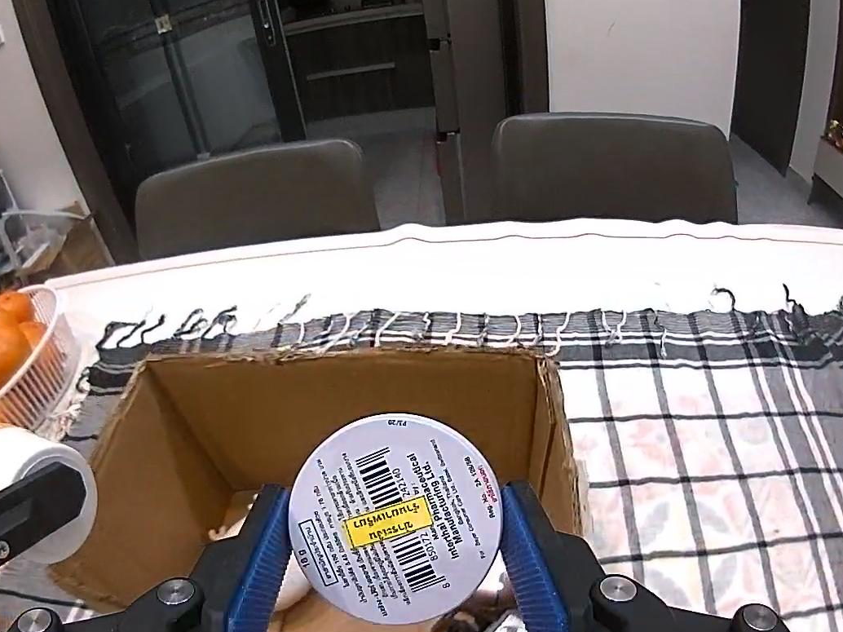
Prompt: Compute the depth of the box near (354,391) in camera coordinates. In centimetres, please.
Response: 27.0 cm

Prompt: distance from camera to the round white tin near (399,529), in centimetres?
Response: 10.1 cm

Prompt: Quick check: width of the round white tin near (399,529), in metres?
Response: 0.046 m

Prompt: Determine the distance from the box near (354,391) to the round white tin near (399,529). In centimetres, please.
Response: 17.1 cm

